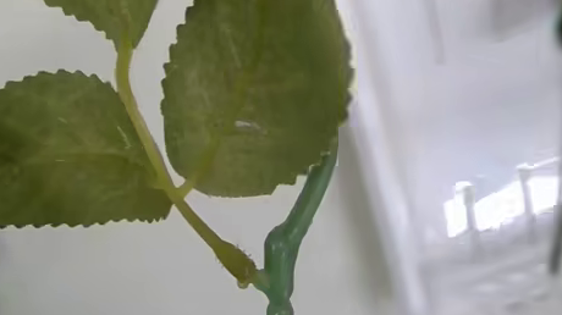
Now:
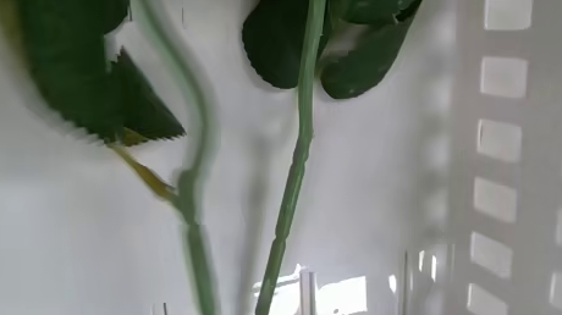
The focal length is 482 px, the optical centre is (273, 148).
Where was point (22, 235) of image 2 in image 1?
[467, 141]
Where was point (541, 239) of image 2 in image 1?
out of view
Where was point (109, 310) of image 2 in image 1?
[504, 172]
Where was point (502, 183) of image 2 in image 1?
out of view
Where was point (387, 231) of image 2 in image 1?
out of view
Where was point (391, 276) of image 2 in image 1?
out of view
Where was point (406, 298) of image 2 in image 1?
out of view
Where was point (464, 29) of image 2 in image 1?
out of view
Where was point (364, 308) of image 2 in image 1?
out of view
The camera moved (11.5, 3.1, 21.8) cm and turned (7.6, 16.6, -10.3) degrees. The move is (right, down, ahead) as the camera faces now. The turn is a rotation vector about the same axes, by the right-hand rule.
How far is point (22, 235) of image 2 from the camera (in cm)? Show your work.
Same point in image 1: (467, 141)
Lens distortion: small
Without the rotation = (467, 141) rotated by (-7.6, -16.6, 10.3) degrees = (312, 224)
Shift in x = 312 - 22 = 290 px
Pixels from centre = 312 - 273 = 39 px
Depth = (focal length * move right - pixels from centre * move ahead) / shift = (482 * 11.5 - 39 * 21.8) / 290 = (5543 - 850.2) / 290 = 4692.8 / 290 = 16.2 cm
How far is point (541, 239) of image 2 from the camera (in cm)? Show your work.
Same point in image 1: out of view, so can't triangulate
Depth ~ 17.9 cm
